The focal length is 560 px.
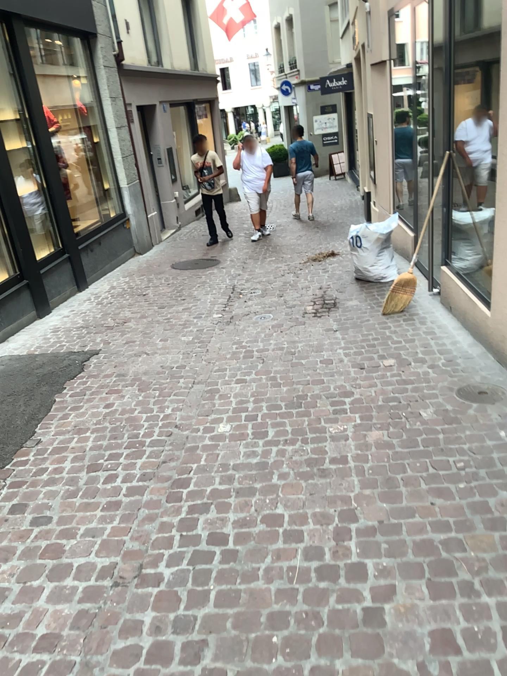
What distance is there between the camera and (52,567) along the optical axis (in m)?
2.30

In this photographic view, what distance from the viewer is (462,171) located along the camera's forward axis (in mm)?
4449

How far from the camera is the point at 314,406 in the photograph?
133 inches

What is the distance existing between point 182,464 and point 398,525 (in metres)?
1.18

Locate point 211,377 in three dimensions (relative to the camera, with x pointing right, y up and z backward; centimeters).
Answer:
(-29, -34, -399)

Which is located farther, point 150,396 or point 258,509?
point 150,396

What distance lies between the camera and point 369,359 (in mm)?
3967

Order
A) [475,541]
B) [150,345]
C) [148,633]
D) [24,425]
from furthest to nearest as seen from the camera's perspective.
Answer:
1. [150,345]
2. [24,425]
3. [475,541]
4. [148,633]

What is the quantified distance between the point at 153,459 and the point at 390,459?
1251mm

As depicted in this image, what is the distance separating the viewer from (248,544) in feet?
7.52

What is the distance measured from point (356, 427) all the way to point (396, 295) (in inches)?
79.3

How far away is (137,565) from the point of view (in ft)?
7.41

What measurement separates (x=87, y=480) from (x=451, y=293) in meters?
3.02

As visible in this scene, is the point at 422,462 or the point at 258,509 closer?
the point at 258,509

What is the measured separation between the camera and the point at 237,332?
482 cm

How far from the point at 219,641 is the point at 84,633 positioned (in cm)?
49

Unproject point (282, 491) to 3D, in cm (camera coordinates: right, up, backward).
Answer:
(14, -75, -261)

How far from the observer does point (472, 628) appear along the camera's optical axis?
1771mm

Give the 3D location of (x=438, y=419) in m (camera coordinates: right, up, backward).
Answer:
(1.01, -0.49, -3.05)

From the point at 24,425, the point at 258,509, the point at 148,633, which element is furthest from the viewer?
the point at 24,425

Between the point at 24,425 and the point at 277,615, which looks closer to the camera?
the point at 277,615

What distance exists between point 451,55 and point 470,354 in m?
2.22

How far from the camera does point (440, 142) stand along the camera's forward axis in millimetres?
4414
